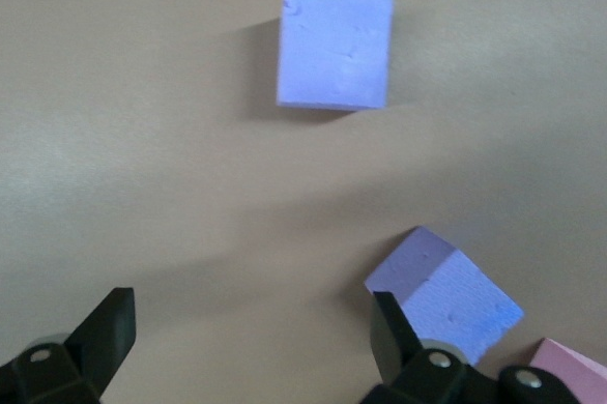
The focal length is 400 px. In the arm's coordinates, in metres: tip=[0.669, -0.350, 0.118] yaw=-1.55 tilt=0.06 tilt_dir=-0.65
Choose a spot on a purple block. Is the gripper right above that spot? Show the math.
Purple block: pixel (334, 33)
Where the gripper would land: (258, 240)
Error right in the picture ≈ 0.046 m
Error up in the picture ≈ 0.128 m
Picture right, in the arm's axes = (cos(yaw), sin(yaw)) = (cos(-1.55), sin(-1.55)) = (0.021, -1.000)
Picture up, in the arm's axes = (-sin(yaw), cos(yaw)) = (1.000, 0.021)
Move = error right × picture right + error up × picture up = 0.046 × (0.021, -1.000) + 0.128 × (1.000, 0.021) = (0.129, -0.043) m
New position = tip + move = (0.669, -0.350) + (0.129, -0.043) = (0.798, -0.393) m
Distance to move = √(0.129² + (-0.043)²) = 0.136 m
Lined up (within 0.02 m)? 0.136 ≥ 0.02, so no
